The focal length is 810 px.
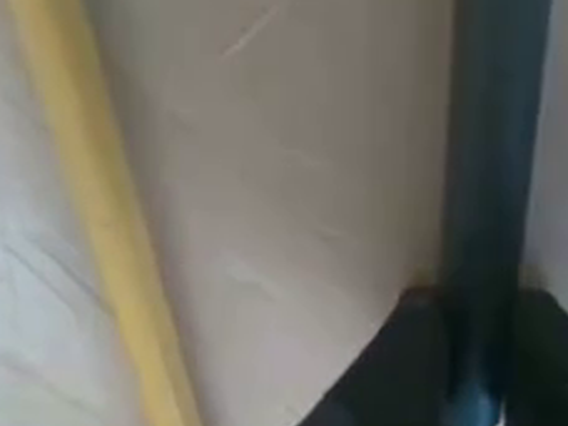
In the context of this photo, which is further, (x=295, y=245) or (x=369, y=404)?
(x=295, y=245)

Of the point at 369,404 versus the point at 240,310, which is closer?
the point at 369,404

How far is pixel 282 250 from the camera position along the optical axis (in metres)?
0.094

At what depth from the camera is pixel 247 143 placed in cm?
8.8

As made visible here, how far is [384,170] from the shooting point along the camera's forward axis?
87mm

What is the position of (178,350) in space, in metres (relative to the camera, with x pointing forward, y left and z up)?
(0.104, 0.013, -0.017)

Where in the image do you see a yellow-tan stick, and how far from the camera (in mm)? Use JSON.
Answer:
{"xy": [63, 95], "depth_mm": 88}

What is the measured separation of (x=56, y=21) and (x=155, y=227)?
0.082 feet

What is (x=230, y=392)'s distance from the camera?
0.106 metres

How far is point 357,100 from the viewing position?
0.275 ft

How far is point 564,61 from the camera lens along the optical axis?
0.251 ft

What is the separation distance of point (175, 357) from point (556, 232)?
49 millimetres

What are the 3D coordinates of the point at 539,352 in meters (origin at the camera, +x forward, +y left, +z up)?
(0.079, -0.026, -0.014)

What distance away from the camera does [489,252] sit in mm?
88

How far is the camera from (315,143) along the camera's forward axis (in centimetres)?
8.7
